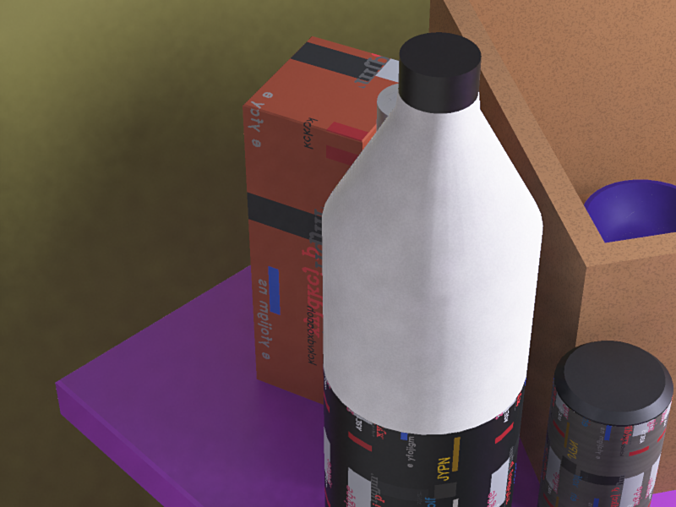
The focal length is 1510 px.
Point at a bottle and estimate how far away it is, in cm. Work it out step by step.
Pixel: (427, 298)
Opposite edges: (323, 269), (537, 269)
Apparent span = 537 - 323 = 214 px
Real span ≈ 8.5 cm
Depth = focal length * real span / apparent span = 1510 * 8.5 / 214 = 60.0 cm
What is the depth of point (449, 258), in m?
0.566
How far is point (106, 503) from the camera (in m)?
1.255
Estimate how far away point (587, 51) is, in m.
0.910
